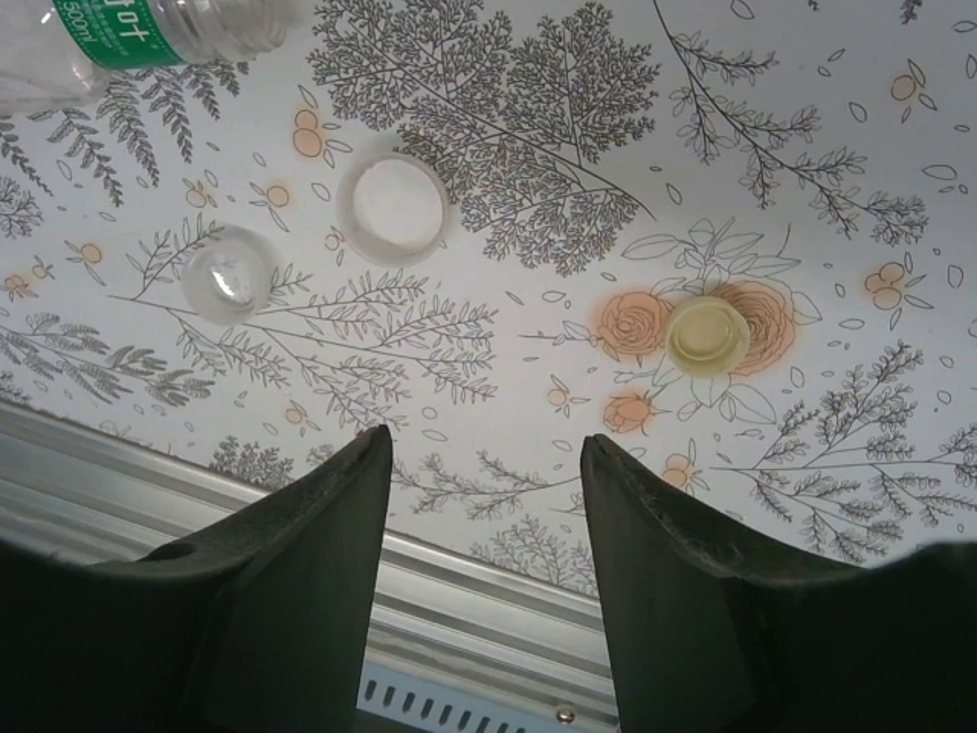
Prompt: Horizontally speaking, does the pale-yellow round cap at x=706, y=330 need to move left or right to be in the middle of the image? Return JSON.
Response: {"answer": "left"}

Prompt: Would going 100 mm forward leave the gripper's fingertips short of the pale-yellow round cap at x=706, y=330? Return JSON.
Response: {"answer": false}

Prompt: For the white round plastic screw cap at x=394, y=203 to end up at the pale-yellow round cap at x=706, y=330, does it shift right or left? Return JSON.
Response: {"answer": "right"}

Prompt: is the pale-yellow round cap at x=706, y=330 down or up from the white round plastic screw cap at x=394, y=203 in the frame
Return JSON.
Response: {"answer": "down"}

